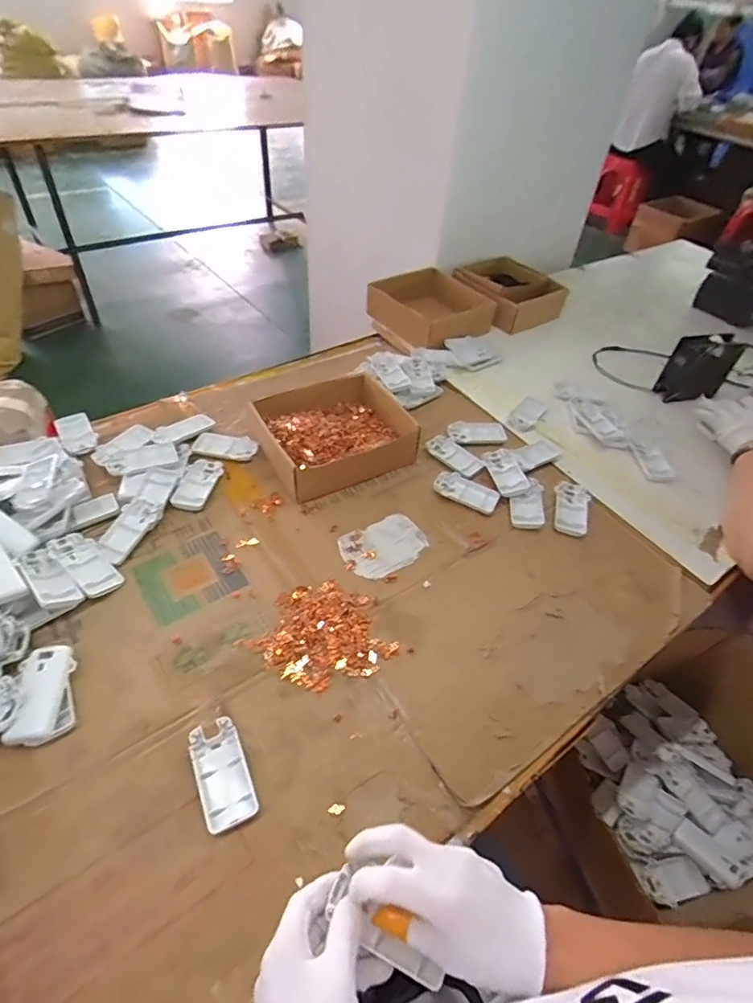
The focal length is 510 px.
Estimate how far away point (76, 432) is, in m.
0.798
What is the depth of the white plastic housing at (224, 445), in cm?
80.2
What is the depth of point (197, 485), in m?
0.739
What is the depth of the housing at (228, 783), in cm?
49.6
